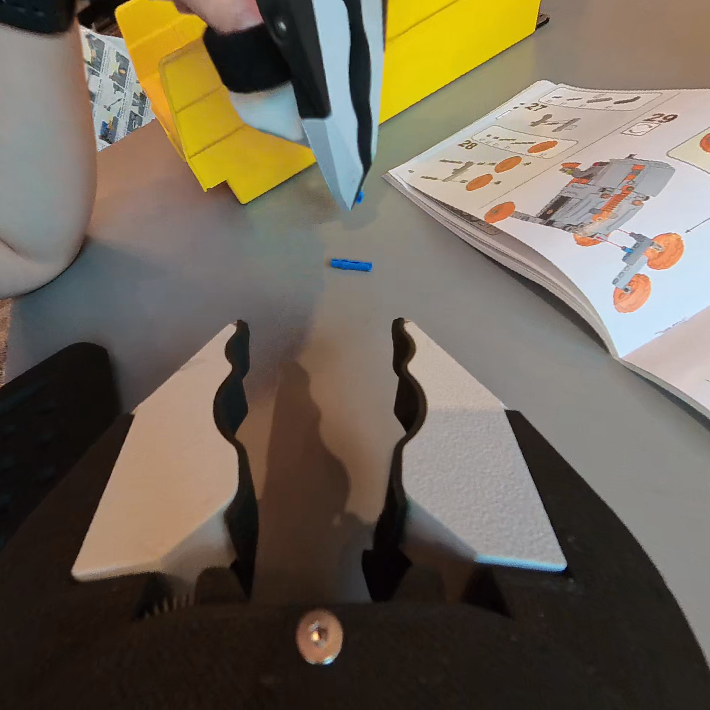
Q: The point at x=196, y=61 closer than 10 cm to the lens? Write 1 for yes and 0 for no.
A: 0
Q: How far is the point at x=12, y=354 from where the picture was taken in cm?
A: around 27.1 cm
Q: Is the point at x=644, y=620 nearer to the point the photo was taken from than the point at x=288, y=145? Write 1 for yes and 0 for no.
A: 1
Q: Give the depth of the point at x=610, y=368 relative to the camera. Report lengths in cm.
A: around 16.6 cm
